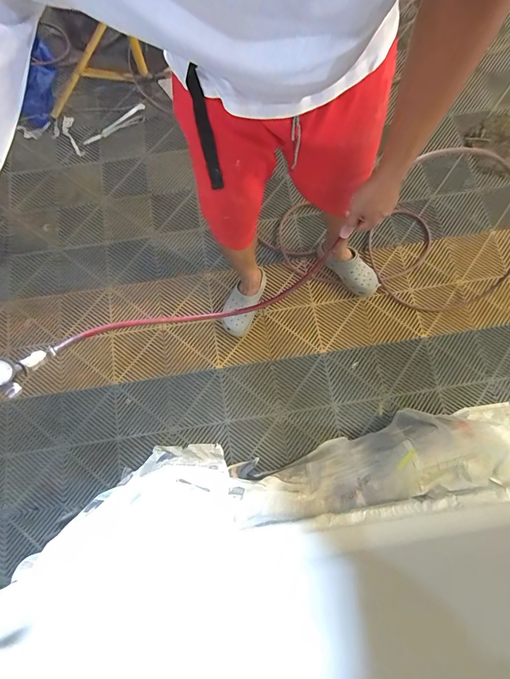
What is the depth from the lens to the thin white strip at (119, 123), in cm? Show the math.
Edges: (83, 145), (144, 104)
Actual span parallel to the image plane ≈ 33.5 cm
Span in pixels = √((144 − 83)² + (145 − 104)²) = 73 px
Focal length ≈ 330 px
Distance = focal length × actual span / span in pixels = 330 × 33.5 / 73 = 151.4 cm
